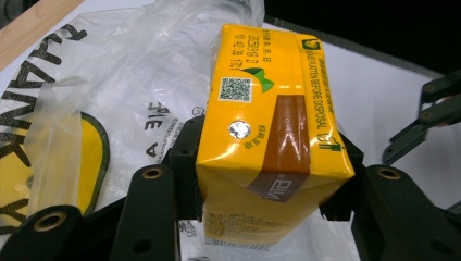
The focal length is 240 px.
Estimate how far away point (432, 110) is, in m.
0.17
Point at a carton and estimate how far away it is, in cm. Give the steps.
Location: (266, 125)
Edges: (203, 131), (346, 150)
Apparent size = √((346 - 203)² + (150 - 131)²) = 144 px
Real size ≈ 4.4 cm
Distance = focal length · real size / apparent size = 240 · 4.4 / 144 = 7.3 cm
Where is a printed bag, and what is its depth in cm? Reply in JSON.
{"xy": [109, 82], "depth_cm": 22.9}
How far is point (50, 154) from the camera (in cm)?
16.7
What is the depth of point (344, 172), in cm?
6.8
